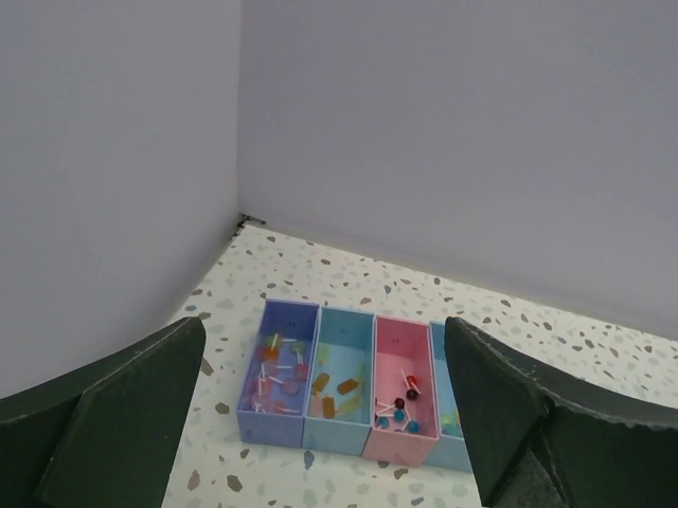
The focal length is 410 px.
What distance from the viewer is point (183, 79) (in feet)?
1.703

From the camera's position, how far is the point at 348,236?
2.645 feet

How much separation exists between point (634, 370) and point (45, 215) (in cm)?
82.4

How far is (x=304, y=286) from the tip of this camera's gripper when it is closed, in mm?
554

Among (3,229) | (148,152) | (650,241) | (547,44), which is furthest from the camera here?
(650,241)

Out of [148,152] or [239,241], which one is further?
[239,241]

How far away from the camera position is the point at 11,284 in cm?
35.7

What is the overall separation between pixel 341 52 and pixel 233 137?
0.236 m

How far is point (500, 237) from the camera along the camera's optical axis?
0.725 m

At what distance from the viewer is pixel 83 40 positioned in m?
0.358

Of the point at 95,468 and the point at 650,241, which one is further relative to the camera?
the point at 650,241

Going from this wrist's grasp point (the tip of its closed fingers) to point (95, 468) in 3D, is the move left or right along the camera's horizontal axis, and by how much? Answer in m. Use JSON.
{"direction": "left", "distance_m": 0.043}

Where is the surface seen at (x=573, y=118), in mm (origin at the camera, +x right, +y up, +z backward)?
(321, 196, -576)

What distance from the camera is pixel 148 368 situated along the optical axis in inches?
4.16

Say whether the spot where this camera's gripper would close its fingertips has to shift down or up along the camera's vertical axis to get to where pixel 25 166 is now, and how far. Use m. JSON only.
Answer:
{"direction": "up", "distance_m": 0.100}

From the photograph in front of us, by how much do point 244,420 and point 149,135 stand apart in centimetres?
34.6

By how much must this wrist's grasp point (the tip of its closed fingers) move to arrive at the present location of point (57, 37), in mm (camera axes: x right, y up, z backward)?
(-227, 204, -185)

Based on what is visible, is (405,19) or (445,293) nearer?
(405,19)

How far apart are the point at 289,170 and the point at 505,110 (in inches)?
14.61

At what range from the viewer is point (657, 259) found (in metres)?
0.678

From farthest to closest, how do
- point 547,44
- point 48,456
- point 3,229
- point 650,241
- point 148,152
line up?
point 650,241
point 547,44
point 148,152
point 3,229
point 48,456

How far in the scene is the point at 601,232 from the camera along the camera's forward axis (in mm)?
671

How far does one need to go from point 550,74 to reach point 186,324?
59.3 centimetres

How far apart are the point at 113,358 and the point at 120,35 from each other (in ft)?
1.356

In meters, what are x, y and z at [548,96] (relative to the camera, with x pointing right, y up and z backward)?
(0.281, 0.223, -0.568)

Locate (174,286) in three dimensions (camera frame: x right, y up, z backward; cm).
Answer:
(-26.9, -4.6, -64.6)

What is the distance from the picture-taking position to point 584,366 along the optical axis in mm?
651
